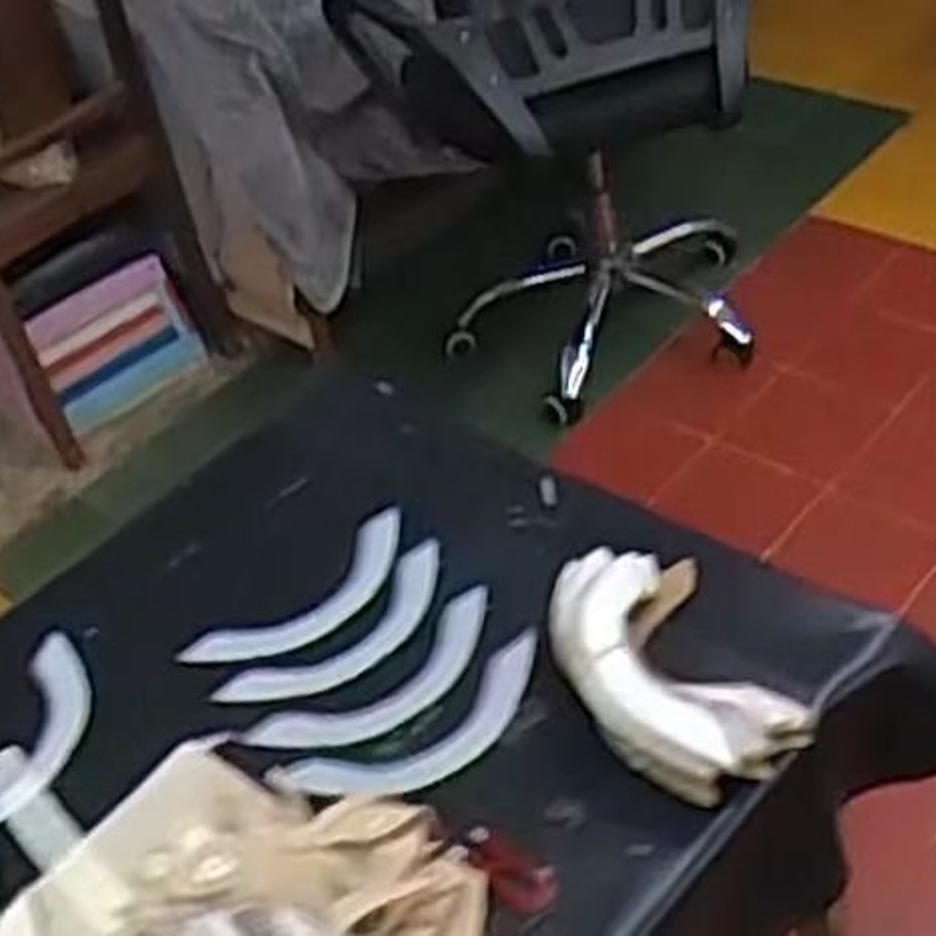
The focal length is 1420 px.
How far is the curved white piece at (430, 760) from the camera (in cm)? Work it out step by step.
Endpoints: (280, 781), (538, 638)
Physical size: about 17.3 cm
Apparent size = sqrt((538 - 280)^2 + (781 - 638)^2) = 295 px
Distance from the camera = focal length * physical size / apparent size = 1420 * 17.3 / 295 = 83.3 cm
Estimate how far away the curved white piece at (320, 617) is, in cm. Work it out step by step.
Endpoints: (181, 663), (399, 510)
Physical size: about 17.6 cm
Apparent size = sqrt((399 - 181)^2 + (663 - 510)^2) = 266 px
Distance from the camera = focal length * physical size / apparent size = 1420 * 17.6 / 266 = 94.0 cm
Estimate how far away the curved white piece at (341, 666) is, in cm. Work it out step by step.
Endpoints: (218, 702), (438, 544)
Physical size: about 17.3 cm
Apparent size = sqrt((438 - 218)^2 + (702 - 544)^2) = 271 px
Distance from the camera = focal length * physical size / apparent size = 1420 * 17.3 / 271 = 90.6 cm
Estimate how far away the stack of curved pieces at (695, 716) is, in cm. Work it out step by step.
Endpoints: (560, 569), (772, 776)
Physical size: about 17.4 cm
Apparent size = sqrt((772 - 560)^2 + (776 - 569)^2) = 296 px
Distance from the camera = focal length * physical size / apparent size = 1420 * 17.4 / 296 = 83.5 cm
